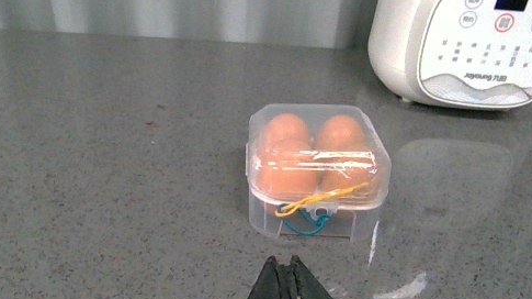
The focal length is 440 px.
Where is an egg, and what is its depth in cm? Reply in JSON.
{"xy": [341, 132], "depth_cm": 33.1}
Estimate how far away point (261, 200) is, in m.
0.30
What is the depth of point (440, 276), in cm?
28.9
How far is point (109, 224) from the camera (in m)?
0.32
